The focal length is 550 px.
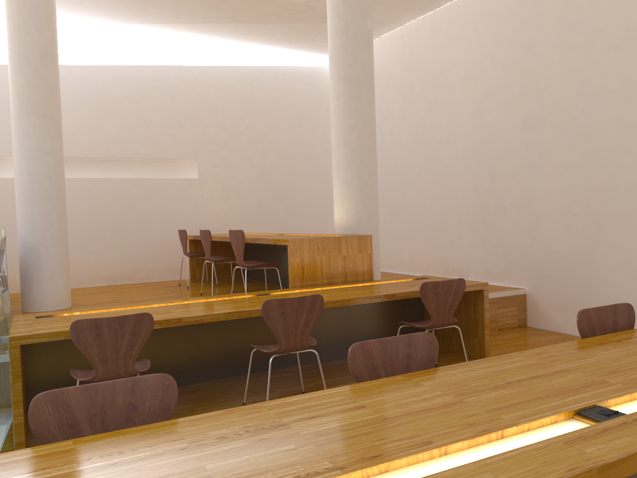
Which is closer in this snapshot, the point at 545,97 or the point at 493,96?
the point at 545,97

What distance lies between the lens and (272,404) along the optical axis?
5.16 ft

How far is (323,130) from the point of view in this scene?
8.52 metres

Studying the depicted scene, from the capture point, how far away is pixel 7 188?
21.6 ft

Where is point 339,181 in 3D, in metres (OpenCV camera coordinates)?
(0.20, -0.54, 5.13)

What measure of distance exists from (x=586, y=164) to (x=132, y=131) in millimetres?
5402

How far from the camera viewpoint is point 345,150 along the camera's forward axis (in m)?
5.08

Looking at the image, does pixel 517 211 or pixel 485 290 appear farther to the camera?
pixel 517 211

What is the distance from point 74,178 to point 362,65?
158 inches

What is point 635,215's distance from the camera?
174 inches

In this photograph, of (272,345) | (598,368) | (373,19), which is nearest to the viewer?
(598,368)

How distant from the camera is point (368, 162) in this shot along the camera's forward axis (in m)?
5.10

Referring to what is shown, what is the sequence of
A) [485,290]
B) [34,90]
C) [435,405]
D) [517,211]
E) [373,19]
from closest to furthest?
1. [435,405]
2. [485,290]
3. [34,90]
4. [517,211]
5. [373,19]

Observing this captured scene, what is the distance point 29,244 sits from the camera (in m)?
5.04

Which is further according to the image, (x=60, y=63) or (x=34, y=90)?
(x=60, y=63)

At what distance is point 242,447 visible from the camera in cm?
129

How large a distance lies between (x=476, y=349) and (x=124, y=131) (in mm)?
5256

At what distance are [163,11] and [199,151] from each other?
1899 mm

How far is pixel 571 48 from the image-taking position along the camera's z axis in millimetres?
4871

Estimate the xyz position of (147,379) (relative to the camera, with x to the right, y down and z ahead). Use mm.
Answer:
(-495, 407, 1592)

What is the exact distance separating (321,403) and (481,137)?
16.1 ft

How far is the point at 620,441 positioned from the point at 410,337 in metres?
0.86

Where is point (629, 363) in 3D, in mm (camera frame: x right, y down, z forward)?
(1053, 420, 1869)
